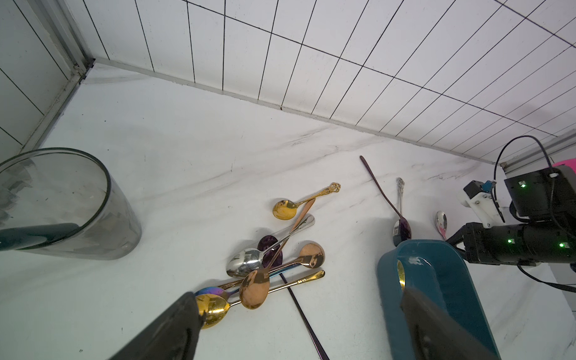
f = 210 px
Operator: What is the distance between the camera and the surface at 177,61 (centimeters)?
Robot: 39.4
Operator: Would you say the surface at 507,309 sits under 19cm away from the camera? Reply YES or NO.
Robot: NO
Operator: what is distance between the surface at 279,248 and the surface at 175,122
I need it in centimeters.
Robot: 27.4
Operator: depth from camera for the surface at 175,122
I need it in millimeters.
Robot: 382
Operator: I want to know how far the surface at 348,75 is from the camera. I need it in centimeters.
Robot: 41.4
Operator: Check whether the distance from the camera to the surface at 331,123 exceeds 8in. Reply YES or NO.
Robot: YES
